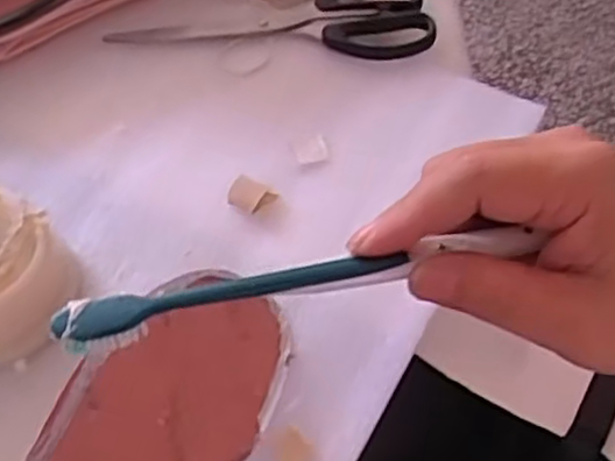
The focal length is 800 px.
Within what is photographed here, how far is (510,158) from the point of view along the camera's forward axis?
26.7 cm

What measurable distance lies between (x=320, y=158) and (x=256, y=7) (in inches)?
5.19

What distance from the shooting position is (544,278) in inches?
10.88

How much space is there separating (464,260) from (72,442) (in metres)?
0.151

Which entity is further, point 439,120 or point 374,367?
point 439,120

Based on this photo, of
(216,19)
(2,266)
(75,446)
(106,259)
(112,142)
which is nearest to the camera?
(75,446)

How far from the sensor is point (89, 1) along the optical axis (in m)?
0.480

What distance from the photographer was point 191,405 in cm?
32.6

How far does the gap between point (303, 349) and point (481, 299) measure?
0.121m

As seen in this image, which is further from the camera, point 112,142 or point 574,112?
point 574,112

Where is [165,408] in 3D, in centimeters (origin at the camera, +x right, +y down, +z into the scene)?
(-5.6, 7.0, 31.7)

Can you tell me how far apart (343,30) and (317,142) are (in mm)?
90

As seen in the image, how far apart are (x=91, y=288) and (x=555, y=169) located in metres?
0.233

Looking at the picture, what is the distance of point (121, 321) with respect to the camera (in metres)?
0.265

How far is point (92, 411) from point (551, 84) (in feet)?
4.217

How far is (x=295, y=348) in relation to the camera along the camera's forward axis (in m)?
0.374

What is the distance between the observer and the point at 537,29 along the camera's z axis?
1.500 meters

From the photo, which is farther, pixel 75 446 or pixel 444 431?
pixel 444 431

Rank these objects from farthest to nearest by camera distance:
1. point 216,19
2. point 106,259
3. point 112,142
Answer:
point 216,19 → point 112,142 → point 106,259

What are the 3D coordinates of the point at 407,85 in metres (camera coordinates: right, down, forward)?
(0.060, -0.087, 0.475)

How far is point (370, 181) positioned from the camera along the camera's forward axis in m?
0.445

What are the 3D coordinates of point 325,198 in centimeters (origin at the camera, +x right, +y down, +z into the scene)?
(1.0, -1.7, 43.2)

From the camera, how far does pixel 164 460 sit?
0.298 metres
